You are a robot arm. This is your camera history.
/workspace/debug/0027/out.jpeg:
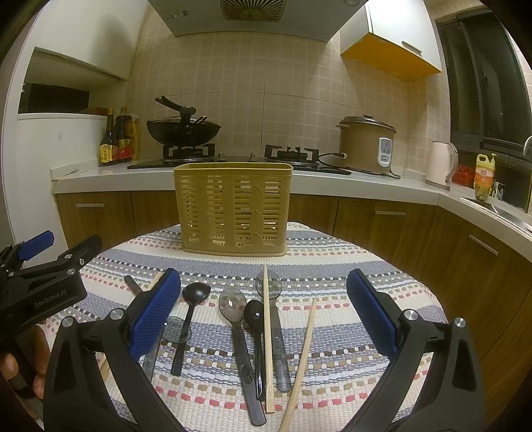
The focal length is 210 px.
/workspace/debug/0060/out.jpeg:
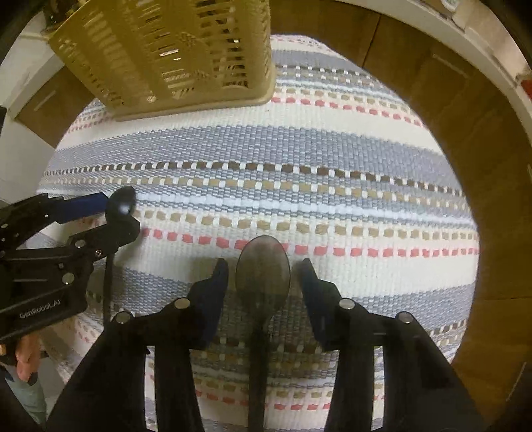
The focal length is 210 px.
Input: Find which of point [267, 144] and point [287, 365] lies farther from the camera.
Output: Point [267, 144]
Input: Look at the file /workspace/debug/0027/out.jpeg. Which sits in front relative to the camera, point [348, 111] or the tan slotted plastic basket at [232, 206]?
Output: The tan slotted plastic basket at [232, 206]
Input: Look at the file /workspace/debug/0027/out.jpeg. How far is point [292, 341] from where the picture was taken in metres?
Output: 0.184 m
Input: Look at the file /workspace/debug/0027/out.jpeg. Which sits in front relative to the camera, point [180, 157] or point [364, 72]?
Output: Point [180, 157]
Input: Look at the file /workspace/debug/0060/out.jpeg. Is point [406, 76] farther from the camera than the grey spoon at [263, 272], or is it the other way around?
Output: Point [406, 76]
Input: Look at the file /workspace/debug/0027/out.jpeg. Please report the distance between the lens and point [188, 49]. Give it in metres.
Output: 0.806 m
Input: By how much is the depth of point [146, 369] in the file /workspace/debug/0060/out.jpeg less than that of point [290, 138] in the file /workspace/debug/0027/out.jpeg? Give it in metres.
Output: 0.925 m
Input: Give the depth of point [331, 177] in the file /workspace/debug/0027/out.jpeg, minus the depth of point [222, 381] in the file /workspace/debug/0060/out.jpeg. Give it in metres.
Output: 0.403 m
